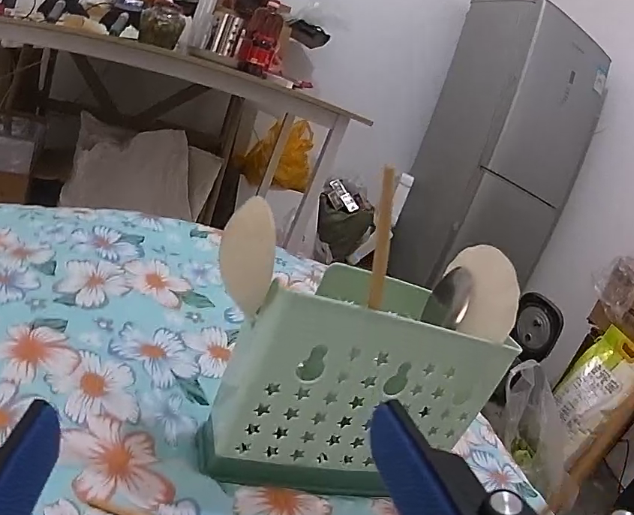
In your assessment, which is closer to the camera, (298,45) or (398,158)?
(298,45)

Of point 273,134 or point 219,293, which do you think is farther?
point 273,134

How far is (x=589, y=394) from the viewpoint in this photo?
1.34 m

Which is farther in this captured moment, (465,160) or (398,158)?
(398,158)

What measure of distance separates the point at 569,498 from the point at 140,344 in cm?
133.6

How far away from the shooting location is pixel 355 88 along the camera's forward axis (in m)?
2.25

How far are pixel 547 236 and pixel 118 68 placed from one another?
214.2 cm

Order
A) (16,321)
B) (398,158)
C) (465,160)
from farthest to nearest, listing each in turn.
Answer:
(398,158) > (465,160) > (16,321)

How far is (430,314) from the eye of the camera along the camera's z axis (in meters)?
0.31

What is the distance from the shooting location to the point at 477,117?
6.652 feet

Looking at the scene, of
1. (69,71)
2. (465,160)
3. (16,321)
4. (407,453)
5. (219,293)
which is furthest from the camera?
(465,160)

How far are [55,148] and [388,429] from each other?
1.44 meters

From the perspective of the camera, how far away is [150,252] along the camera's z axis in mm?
449

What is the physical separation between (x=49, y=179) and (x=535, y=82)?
193.6 centimetres

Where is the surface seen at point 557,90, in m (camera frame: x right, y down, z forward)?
(1.154, -0.765, 1.835)

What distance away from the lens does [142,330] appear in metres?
0.34

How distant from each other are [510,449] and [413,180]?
1440 millimetres

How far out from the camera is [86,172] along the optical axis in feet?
3.96

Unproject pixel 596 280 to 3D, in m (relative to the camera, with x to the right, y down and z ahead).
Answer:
(1.121, 0.065, 1.585)

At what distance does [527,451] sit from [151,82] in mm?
1916

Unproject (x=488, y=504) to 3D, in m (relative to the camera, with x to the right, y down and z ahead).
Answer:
(0.034, 0.044, 0.073)

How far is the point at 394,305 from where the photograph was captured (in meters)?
0.32

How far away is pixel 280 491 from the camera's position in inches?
10.28
